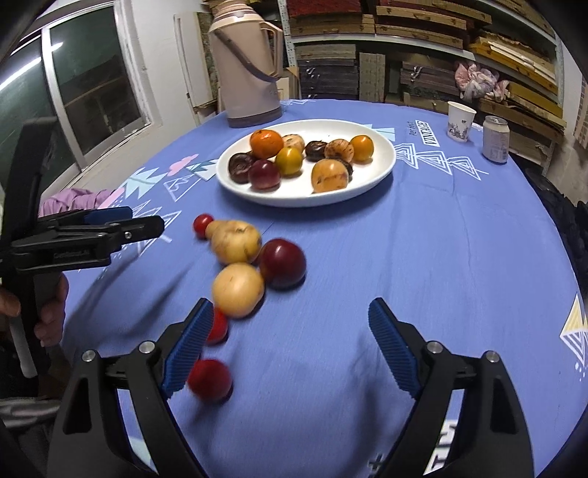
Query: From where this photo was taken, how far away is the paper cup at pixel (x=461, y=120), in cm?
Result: About 33.4 cm from the camera.
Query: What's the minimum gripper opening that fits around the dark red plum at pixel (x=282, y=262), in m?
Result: roughly 0.038 m
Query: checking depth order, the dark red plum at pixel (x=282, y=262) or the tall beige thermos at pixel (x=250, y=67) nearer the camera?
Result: The dark red plum.
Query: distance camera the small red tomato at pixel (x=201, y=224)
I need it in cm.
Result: Close to 23.7 cm.
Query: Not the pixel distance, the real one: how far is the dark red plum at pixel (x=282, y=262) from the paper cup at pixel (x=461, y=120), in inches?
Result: Approximately 19.7 in.
